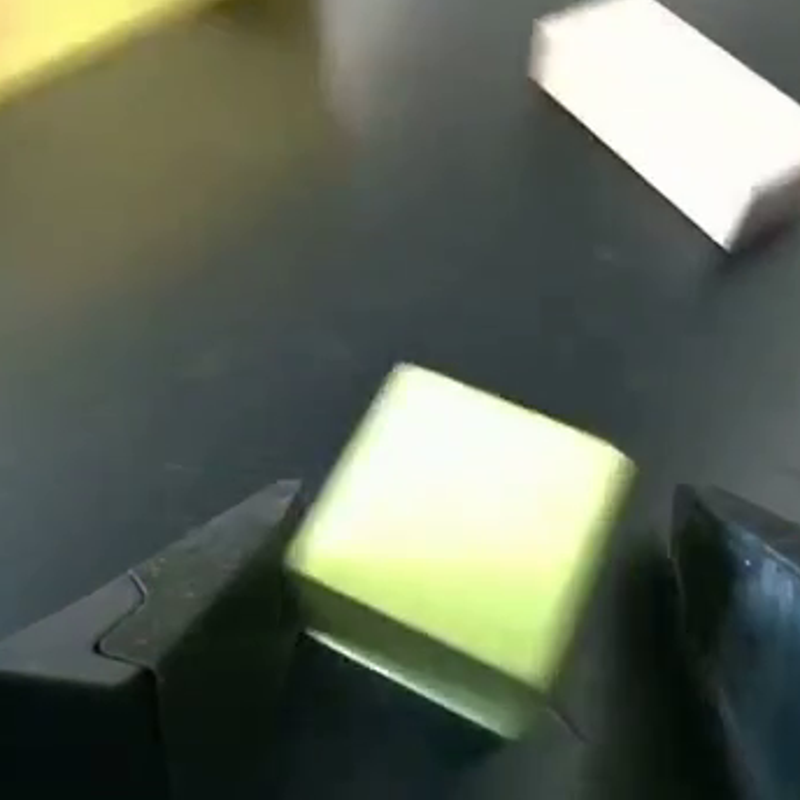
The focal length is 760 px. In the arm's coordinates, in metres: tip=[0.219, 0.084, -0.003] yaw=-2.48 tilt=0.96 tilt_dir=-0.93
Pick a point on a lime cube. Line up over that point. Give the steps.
Lime cube: pixel (461, 543)
Going straight down, the gripper lands at: (500, 519)
Error right in the picture ≈ -0.007 m
Error up in the picture ≈ -0.012 m
Picture right, in the arm's axes = (cos(yaw), sin(yaw)) = (cos(-2.48), sin(-2.48)) = (-0.789, -0.614)
Picture up, in the arm's axes = (-sin(yaw), cos(yaw)) = (0.614, -0.789)
Move = error right * picture right + error up * picture up = -0.007 * (-0.789, -0.614) + (-0.012) * (0.614, -0.789) = (-0.002, 0.014) m
Target = tip + move = (0.219, 0.084) + (-0.002, 0.014) = (0.217, 0.098) m
Distance to move = sqrt((-0.002)^2 + 0.014^2) = 0.014 m
Lined up to begin with (within 0.02 m)? 0.014 < 0.02, so yes
